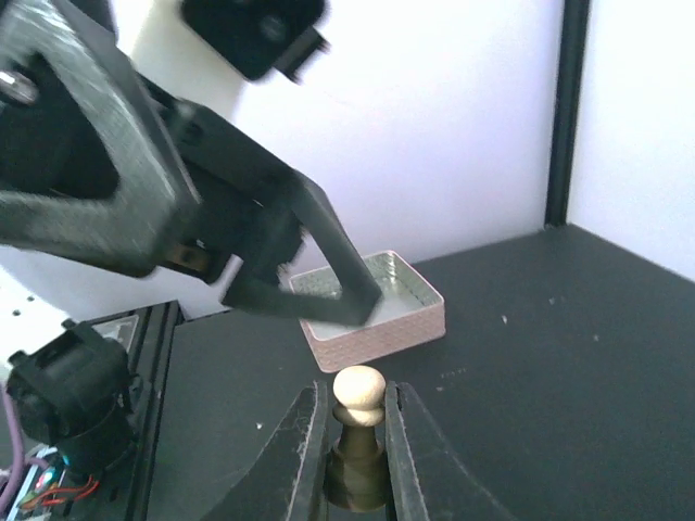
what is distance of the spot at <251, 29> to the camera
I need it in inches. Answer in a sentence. The spot at <251, 29> sits about 6.0in away.
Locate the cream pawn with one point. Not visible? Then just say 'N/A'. <358, 393>
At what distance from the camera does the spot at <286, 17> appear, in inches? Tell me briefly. Roughly 6.1in from the viewpoint.
